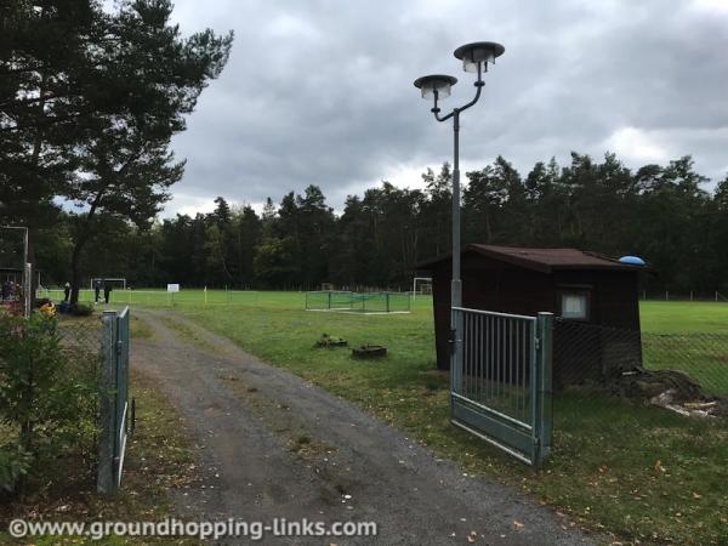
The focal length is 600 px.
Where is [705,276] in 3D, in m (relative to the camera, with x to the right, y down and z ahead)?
(39.45, 0.35, 69.38)

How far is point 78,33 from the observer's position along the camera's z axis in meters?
12.0

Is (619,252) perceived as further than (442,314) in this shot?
Yes

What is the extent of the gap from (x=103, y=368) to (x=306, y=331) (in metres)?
15.9

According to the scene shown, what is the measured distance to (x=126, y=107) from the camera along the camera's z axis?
12695 millimetres

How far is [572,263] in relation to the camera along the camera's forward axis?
10.2 m

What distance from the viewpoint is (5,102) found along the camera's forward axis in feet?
38.7

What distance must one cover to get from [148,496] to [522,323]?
4.15 metres

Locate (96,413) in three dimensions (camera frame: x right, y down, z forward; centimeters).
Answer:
(-231, 121, 518)

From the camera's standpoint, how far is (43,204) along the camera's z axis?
63.0ft

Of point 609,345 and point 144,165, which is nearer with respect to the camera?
point 609,345

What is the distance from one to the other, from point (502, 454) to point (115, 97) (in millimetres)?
10334

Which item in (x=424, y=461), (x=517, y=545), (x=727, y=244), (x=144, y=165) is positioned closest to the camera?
(x=517, y=545)

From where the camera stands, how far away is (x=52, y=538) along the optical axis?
4352mm

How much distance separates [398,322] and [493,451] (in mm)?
19669

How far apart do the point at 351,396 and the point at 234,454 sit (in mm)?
3615

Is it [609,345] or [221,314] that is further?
[221,314]

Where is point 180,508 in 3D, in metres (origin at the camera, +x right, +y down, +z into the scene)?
(-1.54, 1.98, 5.03)

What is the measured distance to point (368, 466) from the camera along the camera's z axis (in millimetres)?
6309

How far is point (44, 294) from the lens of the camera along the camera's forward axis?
162 ft

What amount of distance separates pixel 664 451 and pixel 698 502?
1.48m

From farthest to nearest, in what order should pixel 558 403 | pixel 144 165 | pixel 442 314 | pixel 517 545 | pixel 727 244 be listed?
pixel 727 244
pixel 144 165
pixel 442 314
pixel 558 403
pixel 517 545

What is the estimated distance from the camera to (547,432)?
6.34 metres
